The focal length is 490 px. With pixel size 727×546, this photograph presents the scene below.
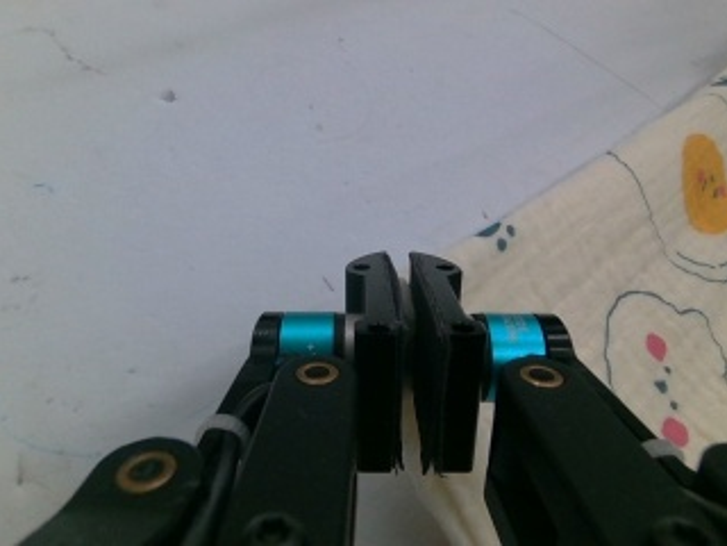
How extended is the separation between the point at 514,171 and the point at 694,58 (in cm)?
17.1

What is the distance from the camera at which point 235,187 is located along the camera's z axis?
16.7cm

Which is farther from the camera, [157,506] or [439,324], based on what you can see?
[439,324]

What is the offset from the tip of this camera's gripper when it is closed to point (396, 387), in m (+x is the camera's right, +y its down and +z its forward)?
(-0.001, 0.011, -0.033)

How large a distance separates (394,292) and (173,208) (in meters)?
0.096

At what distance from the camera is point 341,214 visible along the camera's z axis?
0.552ft

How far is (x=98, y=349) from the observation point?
0.128 meters

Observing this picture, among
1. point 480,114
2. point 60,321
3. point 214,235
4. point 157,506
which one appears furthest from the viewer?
point 480,114

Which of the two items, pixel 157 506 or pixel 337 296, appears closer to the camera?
pixel 157 506

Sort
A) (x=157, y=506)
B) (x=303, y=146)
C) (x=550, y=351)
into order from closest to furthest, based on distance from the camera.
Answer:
(x=157, y=506)
(x=550, y=351)
(x=303, y=146)

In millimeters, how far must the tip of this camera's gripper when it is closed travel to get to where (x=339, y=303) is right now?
37

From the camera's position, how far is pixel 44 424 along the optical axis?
0.115 metres

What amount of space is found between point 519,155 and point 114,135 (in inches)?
6.08

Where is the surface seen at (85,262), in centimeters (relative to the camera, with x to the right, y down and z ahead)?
(-8.2, -0.3, 14.2)

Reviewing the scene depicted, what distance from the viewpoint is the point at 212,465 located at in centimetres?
6.0

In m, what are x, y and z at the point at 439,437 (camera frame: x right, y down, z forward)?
(0.012, 0.027, 0.081)

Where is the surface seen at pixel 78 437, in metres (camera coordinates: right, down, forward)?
(-0.068, 0.039, 0.115)

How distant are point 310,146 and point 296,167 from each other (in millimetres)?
12

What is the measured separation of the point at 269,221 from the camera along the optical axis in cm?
16.1

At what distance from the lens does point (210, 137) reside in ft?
0.586

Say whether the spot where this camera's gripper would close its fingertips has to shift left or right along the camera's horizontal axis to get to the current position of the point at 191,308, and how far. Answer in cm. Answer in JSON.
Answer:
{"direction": "left", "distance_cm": 5.5}

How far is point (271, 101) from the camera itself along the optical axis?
196 millimetres

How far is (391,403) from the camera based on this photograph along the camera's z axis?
8.1 cm

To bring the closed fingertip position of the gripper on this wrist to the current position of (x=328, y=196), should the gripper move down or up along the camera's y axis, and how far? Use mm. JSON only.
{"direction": "up", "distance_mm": 34}

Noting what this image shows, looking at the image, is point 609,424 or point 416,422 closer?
point 609,424

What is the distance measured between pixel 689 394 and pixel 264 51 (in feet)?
0.664

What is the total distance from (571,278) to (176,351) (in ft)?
0.410
